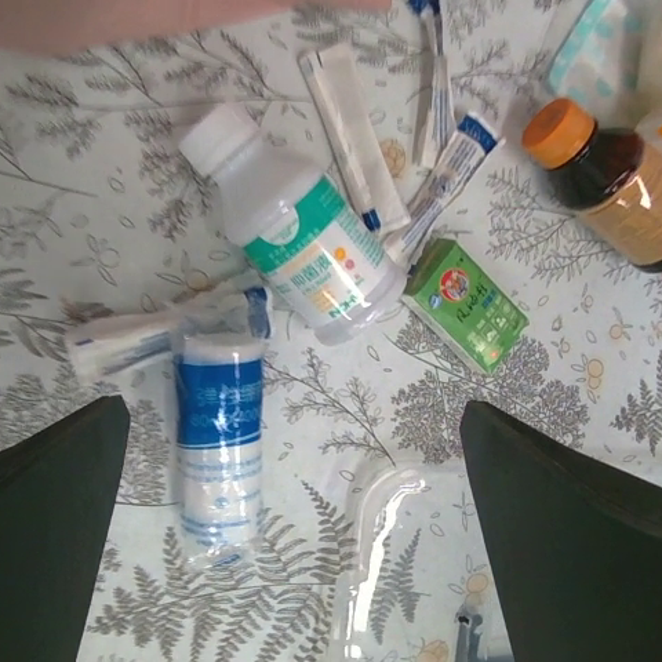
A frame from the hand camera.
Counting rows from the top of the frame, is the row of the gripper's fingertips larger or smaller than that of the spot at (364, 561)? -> Smaller
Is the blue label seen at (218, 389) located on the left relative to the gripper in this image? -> Yes
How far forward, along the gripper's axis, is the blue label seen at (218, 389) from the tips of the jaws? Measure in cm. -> 4.7
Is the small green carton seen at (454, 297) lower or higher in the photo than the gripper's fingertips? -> Higher
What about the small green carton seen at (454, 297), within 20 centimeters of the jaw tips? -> Yes
